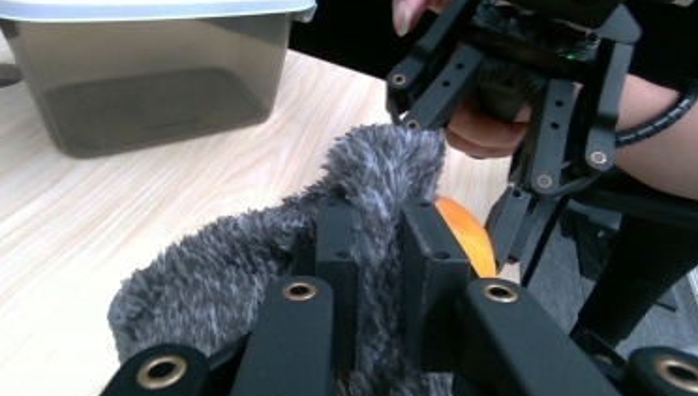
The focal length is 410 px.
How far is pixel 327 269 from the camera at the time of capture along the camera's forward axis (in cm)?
7.7

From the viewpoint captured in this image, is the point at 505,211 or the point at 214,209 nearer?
the point at 505,211

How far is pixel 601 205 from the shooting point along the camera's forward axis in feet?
1.231

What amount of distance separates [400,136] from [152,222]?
0.783 feet

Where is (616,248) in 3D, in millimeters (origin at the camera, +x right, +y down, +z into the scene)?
(310, 59, 478)

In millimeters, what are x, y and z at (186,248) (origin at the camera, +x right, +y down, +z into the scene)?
(-45, 14, 111)

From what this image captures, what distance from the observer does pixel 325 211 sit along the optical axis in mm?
96

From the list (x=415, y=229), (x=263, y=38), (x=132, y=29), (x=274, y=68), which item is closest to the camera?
(x=415, y=229)

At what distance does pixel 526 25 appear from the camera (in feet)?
0.536

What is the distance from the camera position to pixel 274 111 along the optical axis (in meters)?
0.434

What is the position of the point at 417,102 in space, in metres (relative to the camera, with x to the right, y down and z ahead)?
(0.027, -0.037, 0.160)

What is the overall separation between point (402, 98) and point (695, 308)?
1.620 m

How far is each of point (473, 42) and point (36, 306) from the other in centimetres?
27.5

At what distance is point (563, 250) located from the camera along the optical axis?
140.1cm

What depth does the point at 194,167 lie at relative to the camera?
34.5cm

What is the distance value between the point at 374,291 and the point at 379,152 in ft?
0.128

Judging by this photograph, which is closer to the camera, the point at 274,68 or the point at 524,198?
the point at 524,198

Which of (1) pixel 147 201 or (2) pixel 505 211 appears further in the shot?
(1) pixel 147 201

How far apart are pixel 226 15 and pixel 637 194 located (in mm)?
385

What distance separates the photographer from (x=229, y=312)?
0.098 metres

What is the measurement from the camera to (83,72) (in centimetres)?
27.7

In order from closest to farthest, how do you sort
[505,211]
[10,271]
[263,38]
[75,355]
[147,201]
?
[505,211] < [75,355] < [10,271] < [147,201] < [263,38]

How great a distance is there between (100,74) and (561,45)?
29.0cm
